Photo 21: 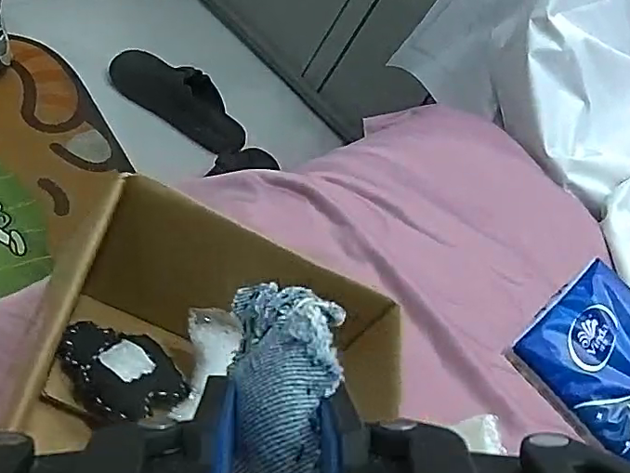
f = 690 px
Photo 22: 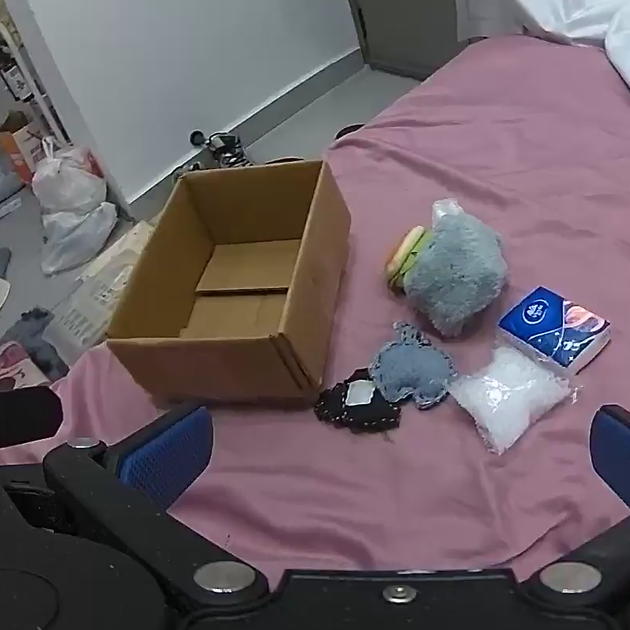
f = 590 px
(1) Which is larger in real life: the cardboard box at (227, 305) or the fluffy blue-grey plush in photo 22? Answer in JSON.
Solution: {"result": "cardboard box"}
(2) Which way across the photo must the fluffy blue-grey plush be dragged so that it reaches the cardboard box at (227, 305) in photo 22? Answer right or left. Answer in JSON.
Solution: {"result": "left"}
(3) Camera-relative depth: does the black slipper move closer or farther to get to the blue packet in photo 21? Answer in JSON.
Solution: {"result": "closer"}
